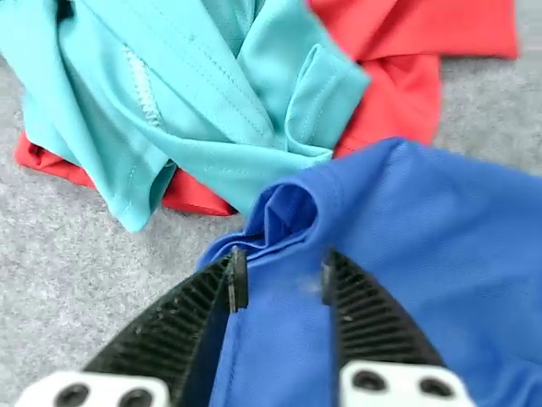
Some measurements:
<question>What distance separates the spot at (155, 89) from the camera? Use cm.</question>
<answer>14.6</answer>
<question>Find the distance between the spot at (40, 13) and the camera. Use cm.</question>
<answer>14.5</answer>
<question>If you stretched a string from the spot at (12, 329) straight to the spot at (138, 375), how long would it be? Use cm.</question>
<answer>16.6</answer>
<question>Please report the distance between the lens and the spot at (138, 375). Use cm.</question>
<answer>7.9</answer>
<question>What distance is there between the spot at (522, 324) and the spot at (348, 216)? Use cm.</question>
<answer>11.6</answer>
